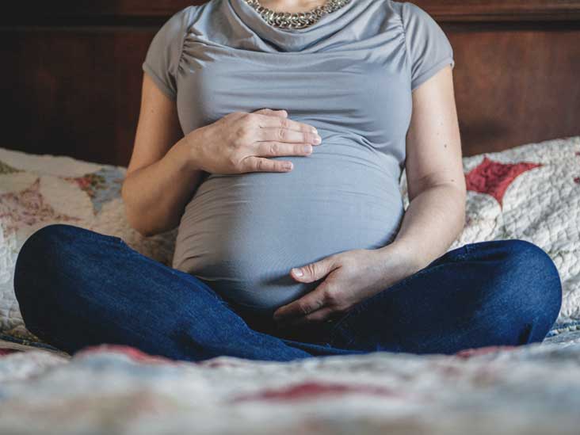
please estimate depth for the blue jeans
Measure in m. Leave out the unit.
1.56

